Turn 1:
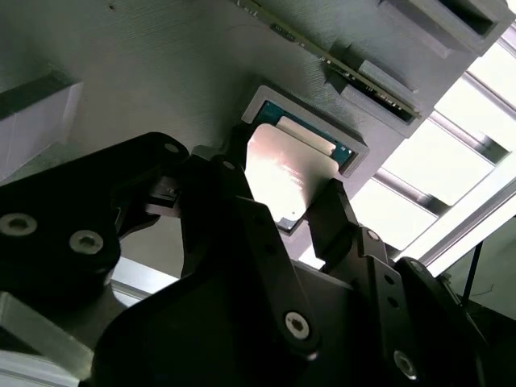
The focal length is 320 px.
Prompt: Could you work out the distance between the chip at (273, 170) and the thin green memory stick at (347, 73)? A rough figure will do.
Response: 0.05 metres

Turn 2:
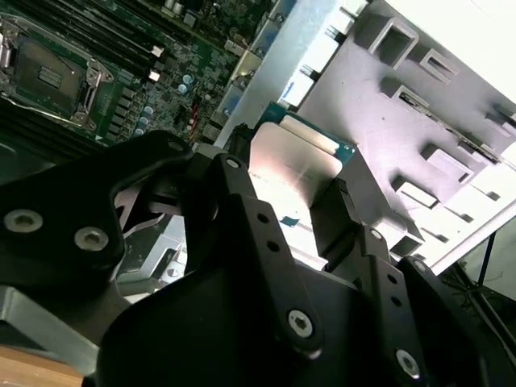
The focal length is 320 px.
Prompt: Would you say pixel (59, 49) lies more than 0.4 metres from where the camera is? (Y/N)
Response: N

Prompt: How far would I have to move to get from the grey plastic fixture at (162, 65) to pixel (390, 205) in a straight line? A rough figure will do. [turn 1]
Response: 0.14 metres

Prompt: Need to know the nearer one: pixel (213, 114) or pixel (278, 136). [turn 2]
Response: pixel (278, 136)

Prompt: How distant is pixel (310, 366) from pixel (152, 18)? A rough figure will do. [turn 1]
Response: 0.13 metres

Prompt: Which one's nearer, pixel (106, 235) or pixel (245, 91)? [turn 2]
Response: pixel (106, 235)

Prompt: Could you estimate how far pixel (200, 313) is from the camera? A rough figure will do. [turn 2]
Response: 0.06 metres

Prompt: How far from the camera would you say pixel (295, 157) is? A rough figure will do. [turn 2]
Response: 0.14 metres

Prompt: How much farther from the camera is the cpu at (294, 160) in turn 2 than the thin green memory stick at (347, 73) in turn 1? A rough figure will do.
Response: 0.03 metres

